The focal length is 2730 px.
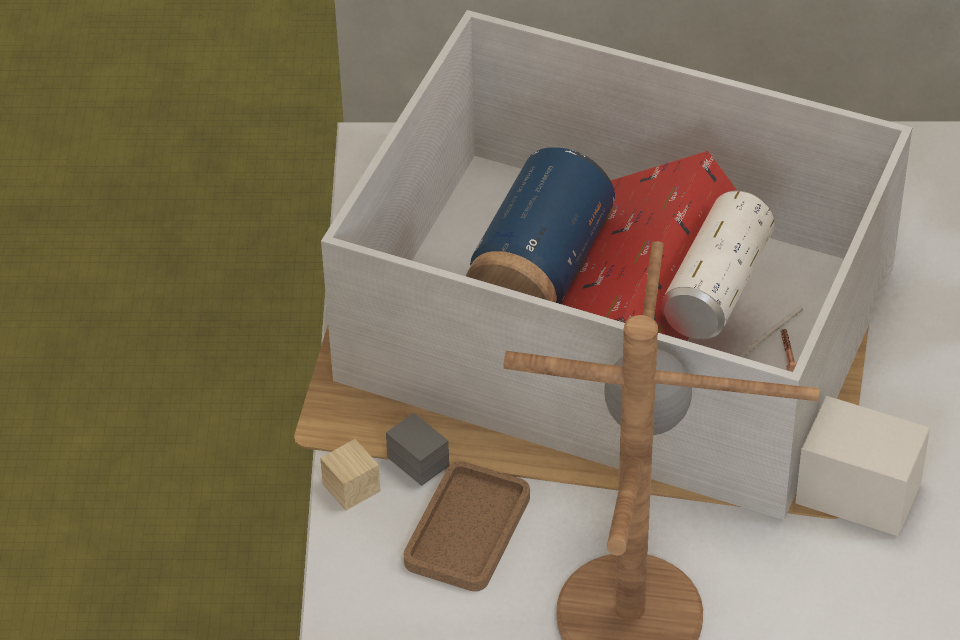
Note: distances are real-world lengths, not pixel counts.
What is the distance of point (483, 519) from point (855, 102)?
0.730 meters

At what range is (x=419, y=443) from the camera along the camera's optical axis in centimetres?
221.3

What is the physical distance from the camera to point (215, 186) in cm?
378.4

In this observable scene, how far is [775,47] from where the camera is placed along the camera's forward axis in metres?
2.652

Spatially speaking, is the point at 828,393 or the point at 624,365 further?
the point at 828,393

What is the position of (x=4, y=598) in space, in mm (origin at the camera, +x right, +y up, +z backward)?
(-577, -338, -3310)

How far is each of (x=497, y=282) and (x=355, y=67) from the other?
55.9 centimetres

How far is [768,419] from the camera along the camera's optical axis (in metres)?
2.115

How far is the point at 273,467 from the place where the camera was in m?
3.442

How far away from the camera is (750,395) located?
2103 mm

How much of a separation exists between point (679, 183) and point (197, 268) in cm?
153.1

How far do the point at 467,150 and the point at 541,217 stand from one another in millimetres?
277

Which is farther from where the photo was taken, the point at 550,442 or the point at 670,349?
the point at 550,442

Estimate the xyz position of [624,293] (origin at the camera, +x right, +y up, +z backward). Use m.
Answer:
(0.115, 0.021, -2.164)

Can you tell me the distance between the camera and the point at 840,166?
7.573 feet

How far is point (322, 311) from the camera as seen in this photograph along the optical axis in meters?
3.621

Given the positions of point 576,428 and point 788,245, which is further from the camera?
point 788,245
